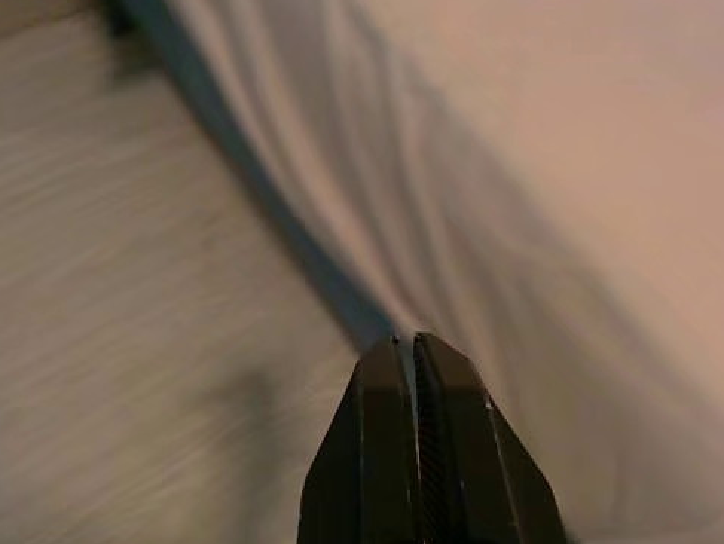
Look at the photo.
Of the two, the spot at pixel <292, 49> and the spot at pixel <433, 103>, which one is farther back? The spot at pixel <292, 49> lies farther out.
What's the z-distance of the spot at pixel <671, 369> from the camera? Around 27.4 centimeters.
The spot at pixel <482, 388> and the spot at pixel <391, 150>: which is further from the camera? The more distant is the spot at pixel <391, 150>.
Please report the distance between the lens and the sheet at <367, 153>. I'd say 40.0 centimeters.
